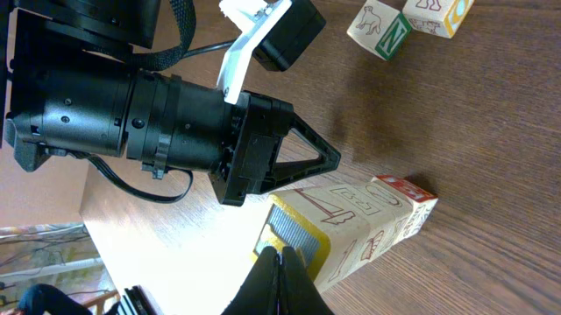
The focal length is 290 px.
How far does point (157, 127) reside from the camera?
16.0 centimetres

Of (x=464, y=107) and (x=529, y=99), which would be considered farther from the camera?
(x=464, y=107)

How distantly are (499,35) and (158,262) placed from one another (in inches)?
19.32

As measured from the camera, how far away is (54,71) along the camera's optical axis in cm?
13.9

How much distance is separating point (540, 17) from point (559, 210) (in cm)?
11.8

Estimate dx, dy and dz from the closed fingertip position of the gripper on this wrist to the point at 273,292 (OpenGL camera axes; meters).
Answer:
(-0.001, 0.002, 0.027)

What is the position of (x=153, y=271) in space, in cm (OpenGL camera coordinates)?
(-19.8, -18.4, -45.1)

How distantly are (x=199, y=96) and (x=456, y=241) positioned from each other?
19.6 cm

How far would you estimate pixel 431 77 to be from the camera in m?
0.212

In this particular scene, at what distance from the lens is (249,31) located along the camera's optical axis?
18.6 centimetres

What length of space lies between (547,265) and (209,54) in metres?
0.401

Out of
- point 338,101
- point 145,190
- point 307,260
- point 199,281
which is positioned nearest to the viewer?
point 307,260

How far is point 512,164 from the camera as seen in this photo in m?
0.178

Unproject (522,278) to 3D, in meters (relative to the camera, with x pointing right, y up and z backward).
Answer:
(0.149, -0.074, -0.171)

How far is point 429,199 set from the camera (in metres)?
0.193

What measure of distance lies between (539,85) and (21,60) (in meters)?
0.284

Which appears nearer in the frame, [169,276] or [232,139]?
[232,139]

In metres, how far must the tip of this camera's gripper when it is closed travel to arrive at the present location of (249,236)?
0.236

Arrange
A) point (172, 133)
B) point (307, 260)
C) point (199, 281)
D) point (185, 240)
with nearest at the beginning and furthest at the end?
point (307, 260) < point (172, 133) < point (199, 281) < point (185, 240)

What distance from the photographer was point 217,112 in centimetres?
17.4

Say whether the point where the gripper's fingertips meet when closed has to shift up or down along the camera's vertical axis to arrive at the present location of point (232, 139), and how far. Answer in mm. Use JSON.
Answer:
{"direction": "up", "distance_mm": 45}

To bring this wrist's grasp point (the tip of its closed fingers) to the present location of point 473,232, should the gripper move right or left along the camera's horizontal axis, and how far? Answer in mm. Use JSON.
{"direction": "right", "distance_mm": 131}

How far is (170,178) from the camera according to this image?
0.438 m

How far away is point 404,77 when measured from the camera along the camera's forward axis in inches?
8.85

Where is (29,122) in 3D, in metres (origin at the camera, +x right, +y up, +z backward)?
(-0.121, 0.016, -0.137)

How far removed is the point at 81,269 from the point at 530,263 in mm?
2586

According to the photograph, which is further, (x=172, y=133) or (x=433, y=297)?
(x=433, y=297)
